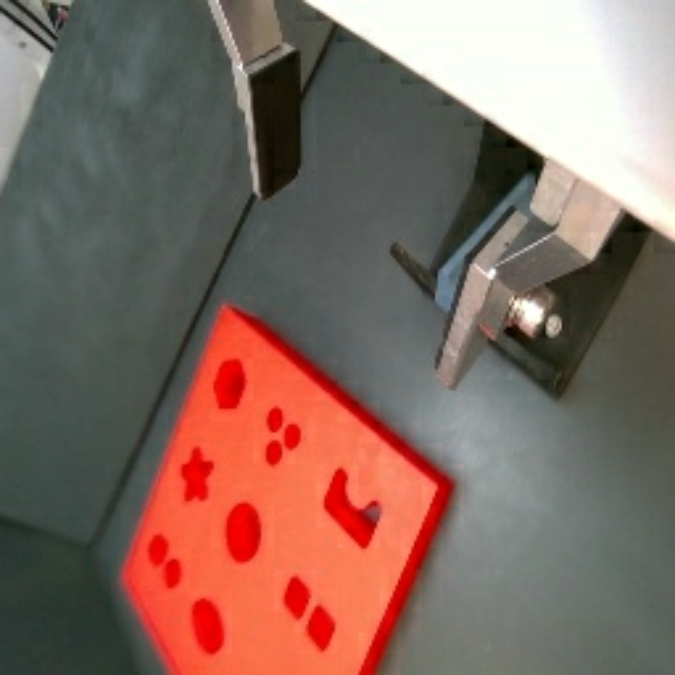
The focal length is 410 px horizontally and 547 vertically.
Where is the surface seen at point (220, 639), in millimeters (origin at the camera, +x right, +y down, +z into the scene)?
(-94, 193, 352)

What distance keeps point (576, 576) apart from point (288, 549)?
7.77 inches

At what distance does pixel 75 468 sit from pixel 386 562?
0.389 meters

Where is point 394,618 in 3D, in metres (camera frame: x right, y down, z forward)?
(0.048, 0.156, 0.306)

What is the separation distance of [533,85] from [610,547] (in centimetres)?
27.2

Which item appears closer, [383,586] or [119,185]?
[383,586]

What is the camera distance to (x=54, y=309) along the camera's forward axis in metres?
0.434

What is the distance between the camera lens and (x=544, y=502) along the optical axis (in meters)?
0.280

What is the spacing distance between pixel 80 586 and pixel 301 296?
0.360m

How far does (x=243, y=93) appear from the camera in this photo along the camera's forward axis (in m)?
0.144

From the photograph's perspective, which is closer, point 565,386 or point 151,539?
point 565,386

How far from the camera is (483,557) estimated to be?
0.293m

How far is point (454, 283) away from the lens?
253 mm

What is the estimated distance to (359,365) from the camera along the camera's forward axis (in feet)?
1.190

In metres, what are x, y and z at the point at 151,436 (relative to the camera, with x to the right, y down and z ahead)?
(-0.209, 0.084, 0.482)

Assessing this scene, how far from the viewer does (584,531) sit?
0.873 ft

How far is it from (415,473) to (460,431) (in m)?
0.058

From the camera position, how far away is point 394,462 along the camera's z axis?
0.932 ft

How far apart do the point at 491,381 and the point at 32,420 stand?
0.476 meters

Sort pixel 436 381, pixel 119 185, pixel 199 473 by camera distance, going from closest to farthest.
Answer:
1. pixel 436 381
2. pixel 199 473
3. pixel 119 185

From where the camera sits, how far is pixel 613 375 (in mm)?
271

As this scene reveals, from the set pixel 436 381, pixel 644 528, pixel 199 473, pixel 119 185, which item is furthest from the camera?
pixel 119 185
